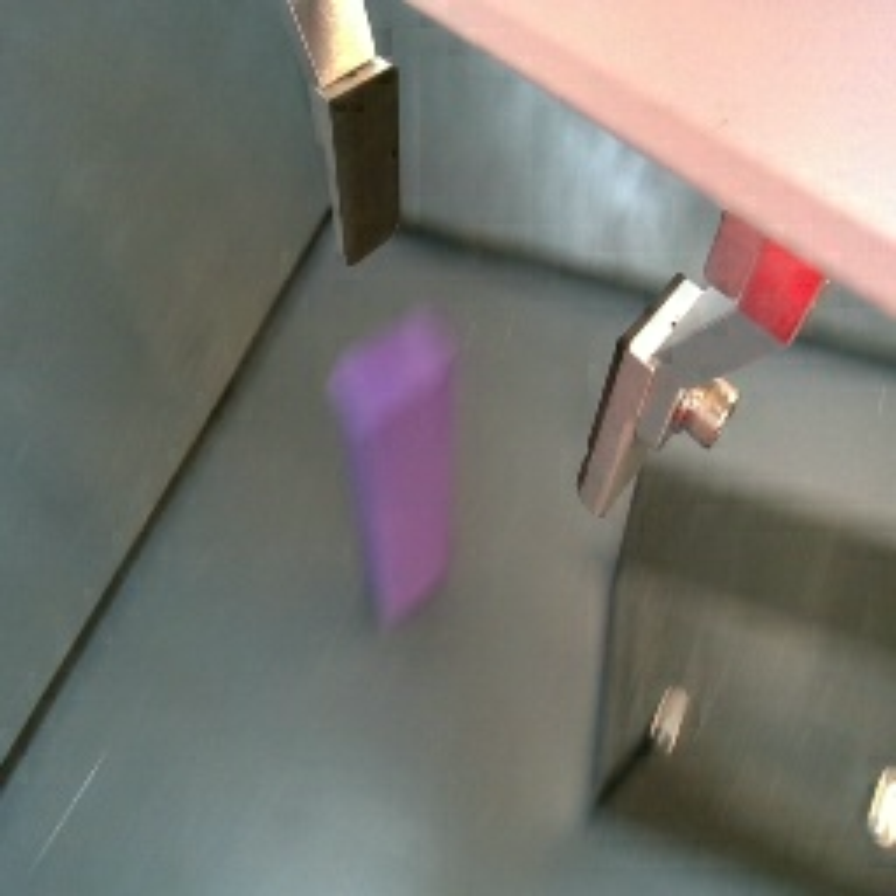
Input: Need to know how long the purple bar is before moving on.
Output: 0.103m
Input: Please tell me the depth of the purple bar as seen from the camera.
Output: 0.160m
